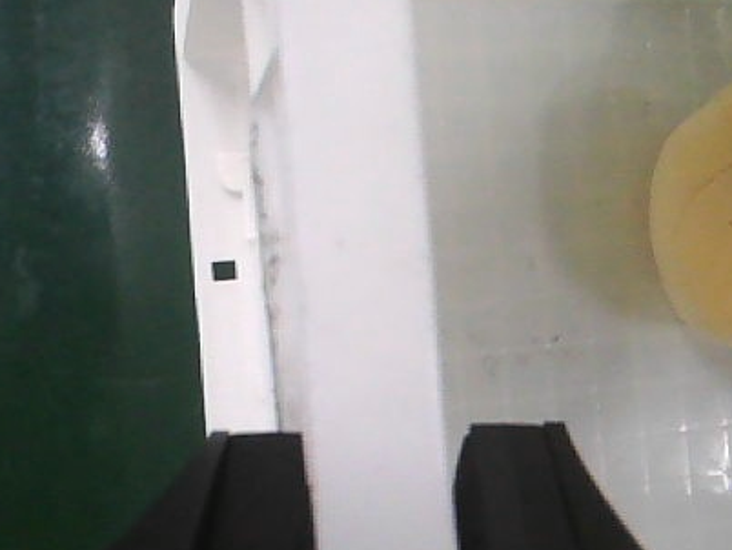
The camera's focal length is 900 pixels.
Measured from the camera, the point at [26, 122] is 33 centimetres away.
The distance between the lens and the point at [366, 523] is 8 centimetres.
The depth of the point at [423, 403] is 9 centimetres.
Between the point at [556, 193] and the point at [498, 498], the object deeper in the scene is the point at [556, 193].
